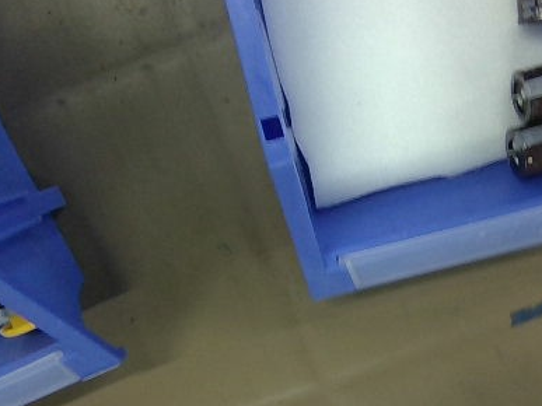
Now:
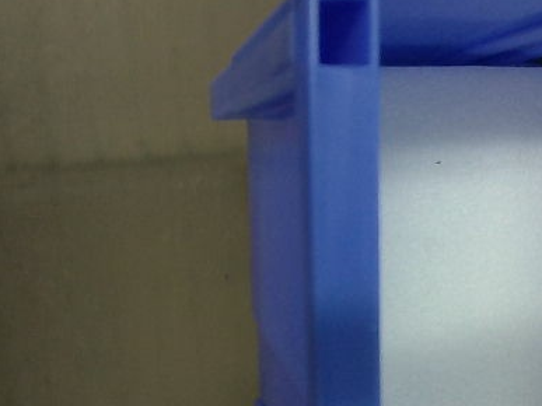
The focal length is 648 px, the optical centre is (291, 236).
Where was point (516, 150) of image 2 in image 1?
out of view
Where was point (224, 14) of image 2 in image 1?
out of view
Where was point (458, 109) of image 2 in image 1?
out of view
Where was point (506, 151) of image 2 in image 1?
out of view
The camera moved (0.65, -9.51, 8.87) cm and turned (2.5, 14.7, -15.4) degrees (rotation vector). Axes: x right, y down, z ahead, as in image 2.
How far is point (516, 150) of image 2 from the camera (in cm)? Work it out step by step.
Match in image 1: out of view, so can't triangulate
Estimated depth ≈ 21.6 cm
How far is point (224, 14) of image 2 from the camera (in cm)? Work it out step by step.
Match in image 1: out of view, so can't triangulate
Estimated depth ≈ 30.4 cm
